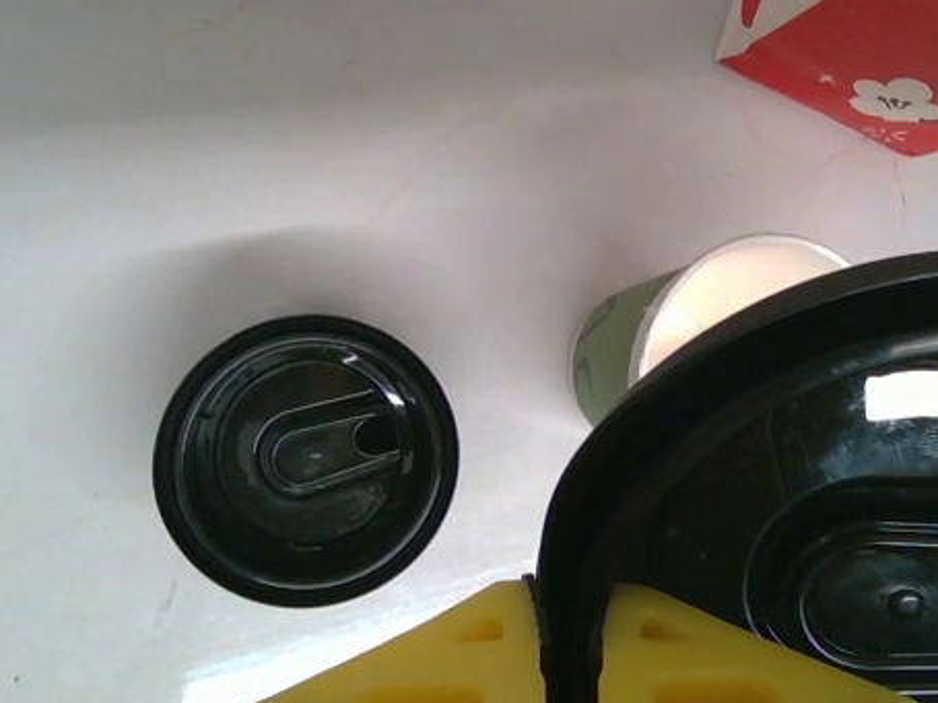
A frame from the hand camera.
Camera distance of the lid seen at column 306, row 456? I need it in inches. 10.3 inches.
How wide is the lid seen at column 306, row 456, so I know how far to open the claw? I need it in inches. 3.5 inches.
